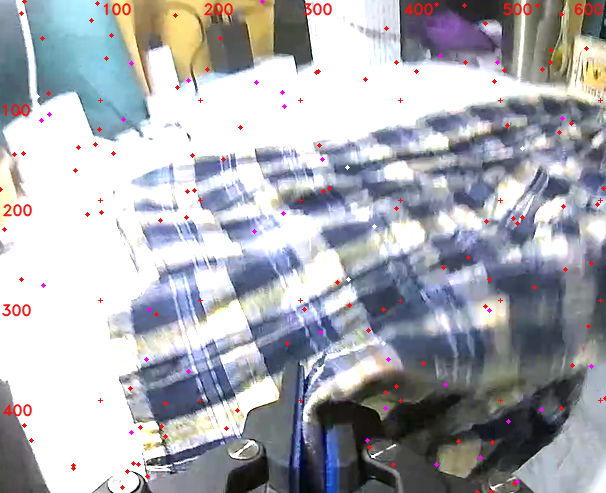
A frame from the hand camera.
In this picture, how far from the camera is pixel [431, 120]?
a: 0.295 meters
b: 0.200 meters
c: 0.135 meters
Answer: a
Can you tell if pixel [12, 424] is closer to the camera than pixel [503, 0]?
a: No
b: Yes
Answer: b
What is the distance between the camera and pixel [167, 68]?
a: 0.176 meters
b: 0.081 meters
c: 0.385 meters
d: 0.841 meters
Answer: c
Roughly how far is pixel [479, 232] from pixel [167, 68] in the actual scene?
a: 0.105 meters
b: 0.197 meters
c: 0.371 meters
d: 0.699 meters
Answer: c
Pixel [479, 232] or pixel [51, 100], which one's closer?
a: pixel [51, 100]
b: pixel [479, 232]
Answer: b
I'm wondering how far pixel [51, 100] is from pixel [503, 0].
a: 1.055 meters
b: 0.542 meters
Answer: b
